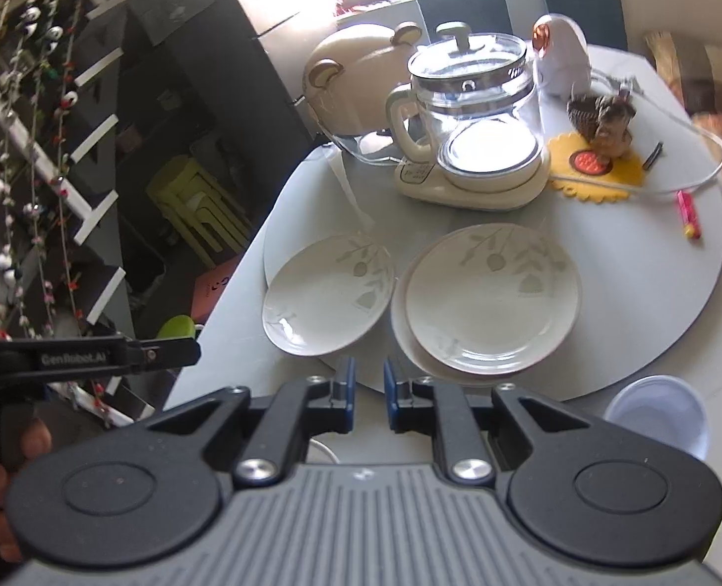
(1) In three-dimensional space, how far apart are the bear-shaped appliance at (355, 83) and the figurine at (612, 130)?
Solution: About 40.3 centimeters.
(2) For this image, determine the depth of the figurine at (612, 130).
Solution: About 39.6 centimeters.
(3) Of the single leaf-patterned plate at (328, 299) and the grey turntable at (657, 287), which is a longer way from the camera?
Solution: The single leaf-patterned plate.
(4) I need to know which of the white bowl at (657, 415) and pixel (492, 257) is farther from the camera.
Solution: Pixel (492, 257).
(5) How far is the bear-shaped appliance at (355, 83) from me, looking through this camera?
Solution: About 52.0 centimeters.
(6) Kindly provide the distance between the grey turntable at (657, 287) and the white bowl at (657, 415).
Solution: About 14.8 centimeters.
(7) Report the depth value at pixel (451, 187).
Solution: About 48.7 centimeters.
